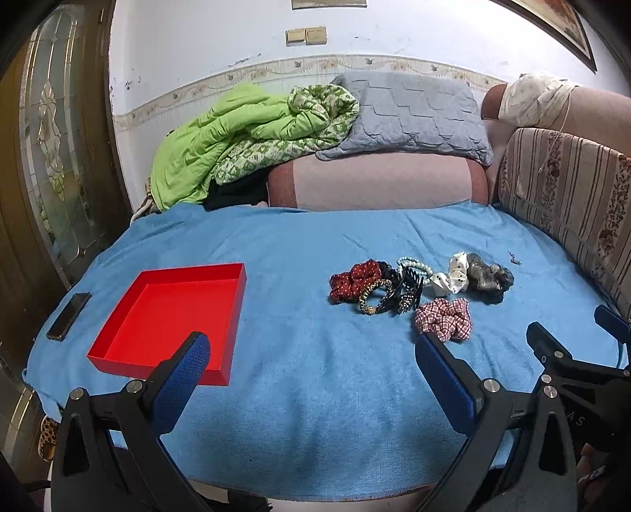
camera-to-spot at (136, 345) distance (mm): 289
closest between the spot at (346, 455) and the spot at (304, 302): spot at (346, 455)
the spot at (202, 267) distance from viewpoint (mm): 420
